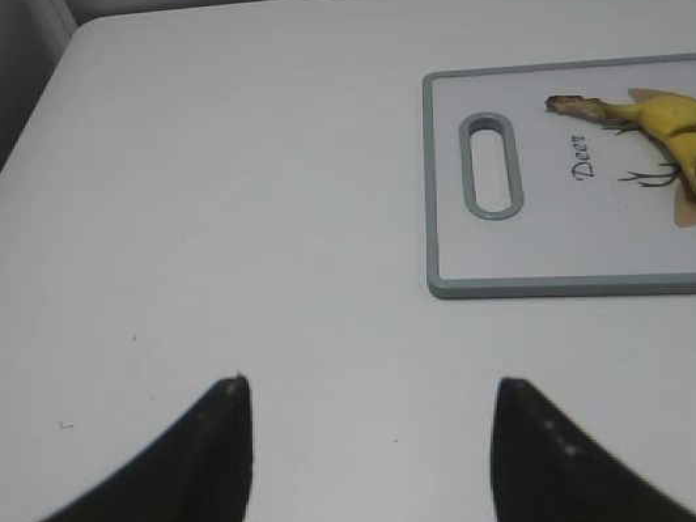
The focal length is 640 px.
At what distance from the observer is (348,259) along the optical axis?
1.437 ft

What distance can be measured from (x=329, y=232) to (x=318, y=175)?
0.060 meters

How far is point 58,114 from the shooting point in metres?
0.596

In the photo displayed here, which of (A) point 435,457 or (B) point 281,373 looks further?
(B) point 281,373

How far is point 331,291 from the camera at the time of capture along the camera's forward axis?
0.424m

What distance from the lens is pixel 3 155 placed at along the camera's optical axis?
0.633m

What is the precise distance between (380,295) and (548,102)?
8.49 inches

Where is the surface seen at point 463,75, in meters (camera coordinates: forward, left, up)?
(0.539, -0.098, 0.156)

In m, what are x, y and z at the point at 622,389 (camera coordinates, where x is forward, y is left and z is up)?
(0.353, -0.151, -0.070)

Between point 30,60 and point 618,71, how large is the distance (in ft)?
1.898

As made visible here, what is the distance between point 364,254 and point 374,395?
0.106m

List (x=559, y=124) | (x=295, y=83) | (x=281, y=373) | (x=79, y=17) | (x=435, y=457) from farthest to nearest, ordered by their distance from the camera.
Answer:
(x=79, y=17) > (x=295, y=83) > (x=559, y=124) > (x=281, y=373) > (x=435, y=457)

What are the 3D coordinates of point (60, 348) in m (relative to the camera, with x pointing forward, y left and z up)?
(0.427, 0.188, -0.057)

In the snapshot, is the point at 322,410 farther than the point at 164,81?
No

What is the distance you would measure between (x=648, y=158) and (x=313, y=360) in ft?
0.901

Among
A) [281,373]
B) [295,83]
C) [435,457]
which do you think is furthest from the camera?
[295,83]

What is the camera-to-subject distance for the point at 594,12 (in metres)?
0.574

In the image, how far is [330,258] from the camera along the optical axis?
44.1 centimetres

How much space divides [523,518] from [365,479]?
25.5cm

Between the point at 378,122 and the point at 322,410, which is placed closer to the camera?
the point at 322,410

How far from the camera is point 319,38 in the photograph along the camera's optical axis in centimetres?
61.3

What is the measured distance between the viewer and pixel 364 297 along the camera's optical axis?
41.7cm

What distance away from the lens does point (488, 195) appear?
453mm
